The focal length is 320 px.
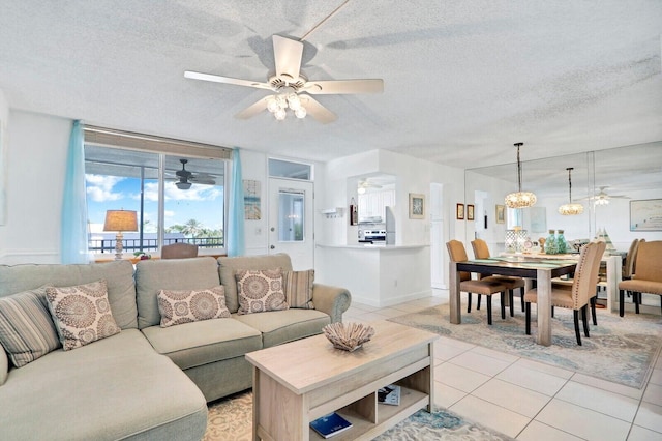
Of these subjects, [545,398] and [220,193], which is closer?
[545,398]

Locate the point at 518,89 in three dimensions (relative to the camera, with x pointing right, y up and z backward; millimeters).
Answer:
(1650, 1150, -2850)

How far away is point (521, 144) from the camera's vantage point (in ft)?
15.2

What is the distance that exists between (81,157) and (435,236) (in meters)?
5.82

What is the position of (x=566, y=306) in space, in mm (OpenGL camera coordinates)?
(2363, -867, -3256)

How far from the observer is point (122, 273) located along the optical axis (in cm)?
246

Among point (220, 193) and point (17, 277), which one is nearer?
point (17, 277)

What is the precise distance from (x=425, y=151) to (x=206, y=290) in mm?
3906

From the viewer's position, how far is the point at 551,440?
1792 millimetres

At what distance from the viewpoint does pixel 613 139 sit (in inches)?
171

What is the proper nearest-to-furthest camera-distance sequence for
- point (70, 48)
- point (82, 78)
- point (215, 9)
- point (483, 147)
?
1. point (215, 9)
2. point (70, 48)
3. point (82, 78)
4. point (483, 147)

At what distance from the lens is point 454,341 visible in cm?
338

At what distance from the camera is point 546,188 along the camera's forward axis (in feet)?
18.2

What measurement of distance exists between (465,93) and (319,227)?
3559 mm

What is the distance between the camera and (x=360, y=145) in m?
4.75

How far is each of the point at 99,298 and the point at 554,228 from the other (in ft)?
20.3

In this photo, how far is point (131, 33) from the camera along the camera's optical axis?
2039mm

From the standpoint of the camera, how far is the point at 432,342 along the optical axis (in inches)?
81.0

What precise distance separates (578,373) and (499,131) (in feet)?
9.06

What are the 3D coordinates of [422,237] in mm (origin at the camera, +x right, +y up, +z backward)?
(1612, -301, -5711)

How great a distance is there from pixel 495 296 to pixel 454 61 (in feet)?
14.8

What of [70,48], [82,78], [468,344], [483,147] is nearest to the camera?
[70,48]

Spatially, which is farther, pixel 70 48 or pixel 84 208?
pixel 84 208
